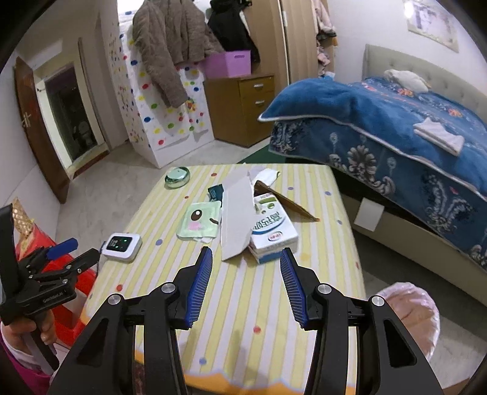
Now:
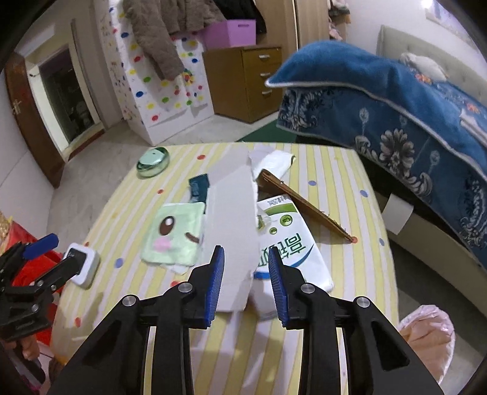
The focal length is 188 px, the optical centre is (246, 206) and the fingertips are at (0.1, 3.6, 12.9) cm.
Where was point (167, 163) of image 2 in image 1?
[189, 178]
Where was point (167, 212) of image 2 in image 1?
[196, 208]
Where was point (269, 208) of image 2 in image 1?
[261, 200]
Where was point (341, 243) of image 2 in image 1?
[308, 222]
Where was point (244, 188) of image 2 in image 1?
[246, 189]
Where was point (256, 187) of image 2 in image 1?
[253, 188]
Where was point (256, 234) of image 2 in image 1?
[254, 214]
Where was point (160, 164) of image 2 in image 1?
[184, 179]
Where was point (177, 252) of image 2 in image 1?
[204, 230]
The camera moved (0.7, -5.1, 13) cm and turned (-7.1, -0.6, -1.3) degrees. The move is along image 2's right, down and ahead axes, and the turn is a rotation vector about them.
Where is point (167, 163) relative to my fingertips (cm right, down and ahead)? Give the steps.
In image 1: (189, 178)
Lens distortion: too large to triangulate
Depth by eye ≈ 31.9 cm
Right of the camera ≈ -14.4 cm
Down from the camera ≈ -8.1 cm
From the fingertips = (right, down, depth) − fingertips = (-14.4, -8.1, 31.9) − (0.1, 3.6, 12.9) = (-14.5, -11.7, 19.0) cm
Between the fingers? no
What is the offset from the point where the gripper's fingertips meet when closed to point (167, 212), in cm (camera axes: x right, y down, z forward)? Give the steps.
In image 1: (196, 208)
Lens distortion: too large to triangulate
Depth by eye ≈ 22.1 cm
Right of the camera ≈ -9.8 cm
Down from the camera ≈ 0.8 cm
From the fingertips = (right, down, depth) − fingertips = (-9.8, 0.8, 22.1) − (0.1, 3.6, 12.9) = (-9.9, -2.8, 9.2) cm
Between the fingers? no
